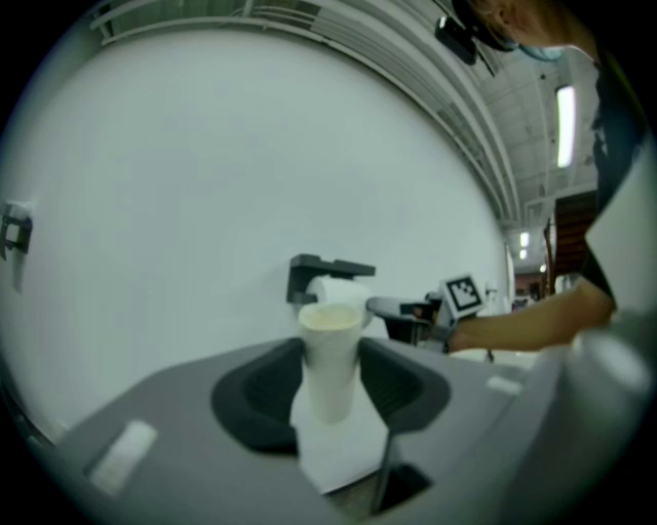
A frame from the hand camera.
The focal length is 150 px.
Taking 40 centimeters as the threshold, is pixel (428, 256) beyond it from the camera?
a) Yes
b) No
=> a
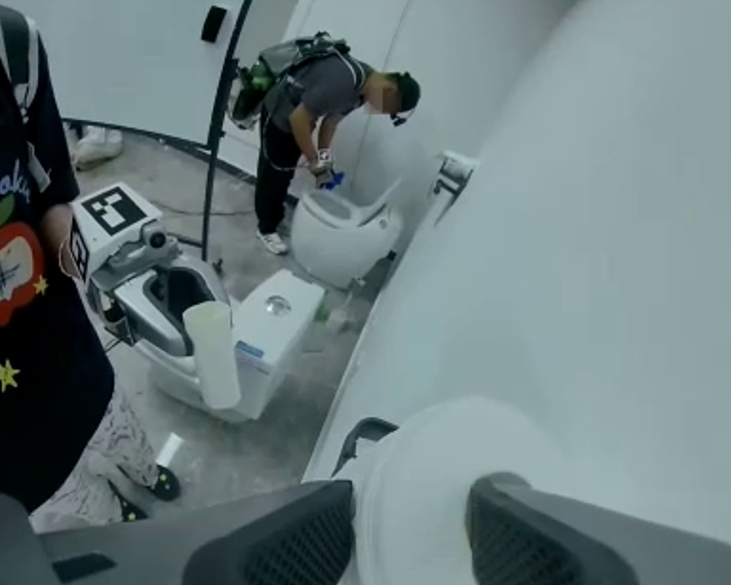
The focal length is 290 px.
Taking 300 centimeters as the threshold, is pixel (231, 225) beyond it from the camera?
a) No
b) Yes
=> a
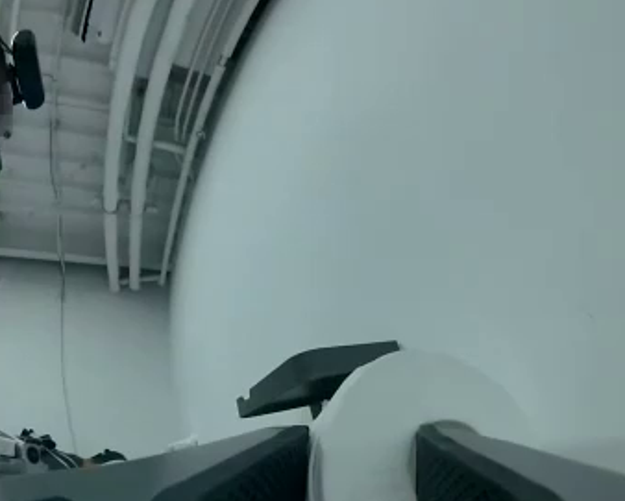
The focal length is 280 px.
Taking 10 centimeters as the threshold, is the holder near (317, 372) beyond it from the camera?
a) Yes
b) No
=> a
